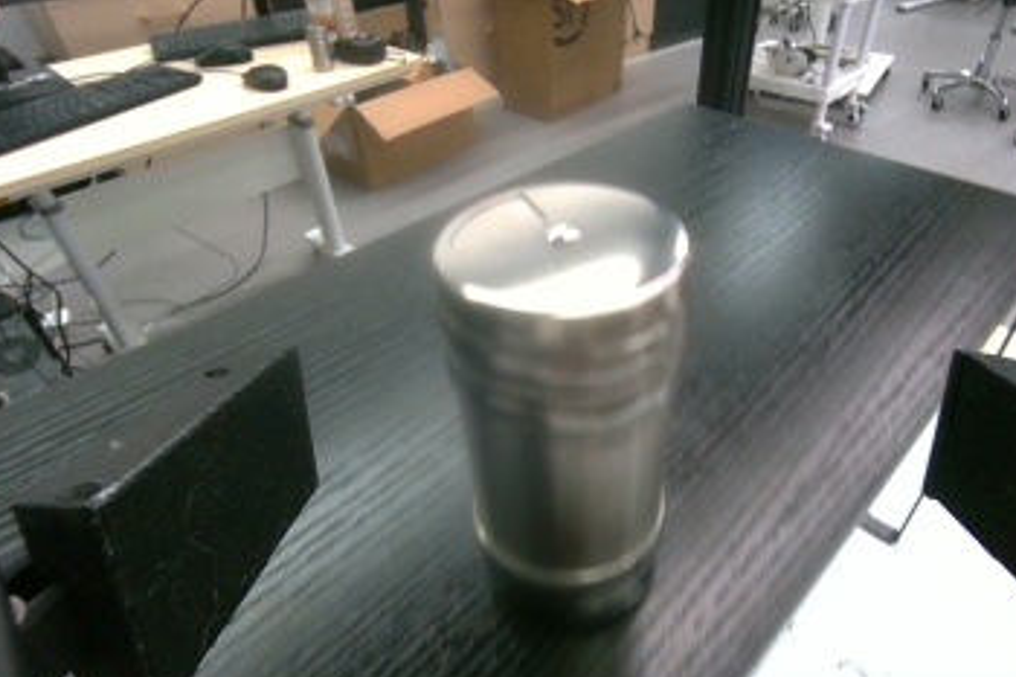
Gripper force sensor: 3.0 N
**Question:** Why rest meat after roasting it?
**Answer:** Resting helps the meat keep its juices when it is cut.

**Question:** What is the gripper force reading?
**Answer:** 3.0 N

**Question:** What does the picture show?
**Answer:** A gripper's view of a silver metal container on a black table in a cluttered workspace.

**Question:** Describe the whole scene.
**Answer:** A shiny metal container stands on a black table between two dark gripper fingers. Behind it is a light wooden desk with keyboards and mice, along with cardboard boxes on a grey floor. A white cart and the wheeled base of a chair are visible at the upper right.

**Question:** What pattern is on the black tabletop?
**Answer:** Wood grain

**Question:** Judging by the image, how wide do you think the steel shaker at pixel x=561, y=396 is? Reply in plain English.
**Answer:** Around 34 mm across.

